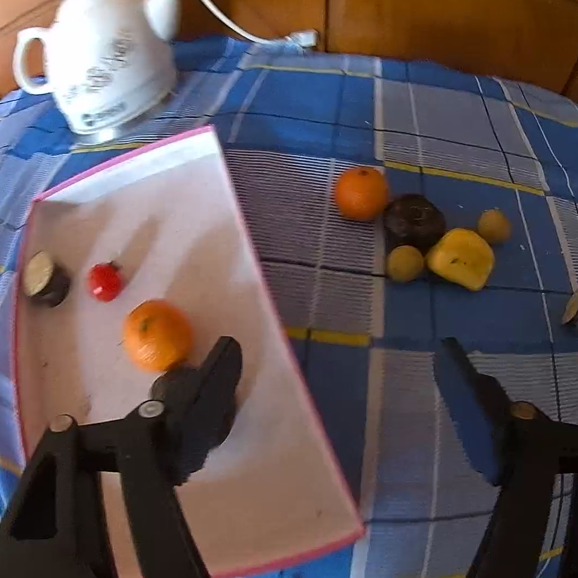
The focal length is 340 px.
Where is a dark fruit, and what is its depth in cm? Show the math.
Location: (414, 222)
Opposite edges: (383, 220), (446, 226)
Span in the image = √((446 - 383)² + (226 - 220)²) = 63 px
True span ≈ 4.6 cm
Depth = focal length × true span / span in the image = 340 × 4.6 / 63 = 24.8 cm
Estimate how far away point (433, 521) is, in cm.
13.9
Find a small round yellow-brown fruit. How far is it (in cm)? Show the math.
Location: (405, 261)
Opposite edges: (386, 263), (424, 263)
Span in the image = 424 - 386 = 38 px
True span ≈ 2.5 cm
Depth = focal length × true span / span in the image = 340 × 2.5 / 38 = 22.4 cm
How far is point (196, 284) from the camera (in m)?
0.21
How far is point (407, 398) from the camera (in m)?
0.18
